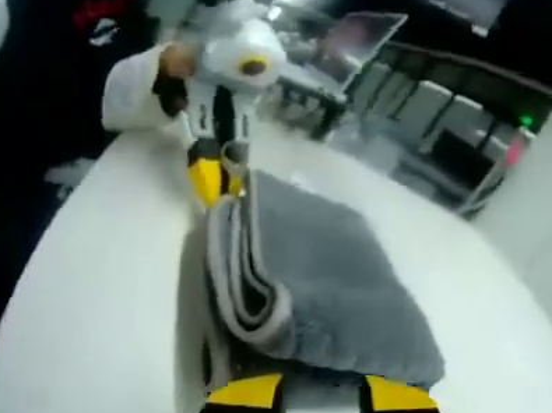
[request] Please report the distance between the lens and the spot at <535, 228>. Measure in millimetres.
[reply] 1869 millimetres
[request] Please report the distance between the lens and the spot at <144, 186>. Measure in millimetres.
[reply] 265 millimetres
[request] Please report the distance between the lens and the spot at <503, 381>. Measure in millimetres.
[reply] 249 millimetres
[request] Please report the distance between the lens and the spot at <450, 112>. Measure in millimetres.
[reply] 3670 millimetres
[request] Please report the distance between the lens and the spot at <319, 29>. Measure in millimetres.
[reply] 4106 millimetres
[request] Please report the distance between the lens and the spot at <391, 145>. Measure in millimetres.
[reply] 2153 millimetres
